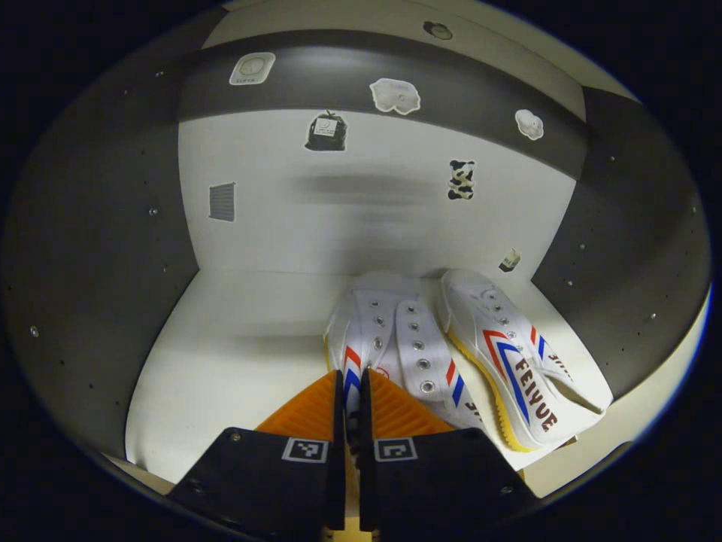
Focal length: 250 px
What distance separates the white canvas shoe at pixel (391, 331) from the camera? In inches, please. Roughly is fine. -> 7 inches
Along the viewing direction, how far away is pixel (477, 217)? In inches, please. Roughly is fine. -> 10 inches
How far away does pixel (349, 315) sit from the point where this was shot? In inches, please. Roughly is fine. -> 7 inches
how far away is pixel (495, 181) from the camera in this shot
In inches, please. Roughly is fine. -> 9 inches
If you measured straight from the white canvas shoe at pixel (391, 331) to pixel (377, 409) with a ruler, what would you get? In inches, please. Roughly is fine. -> 3 inches
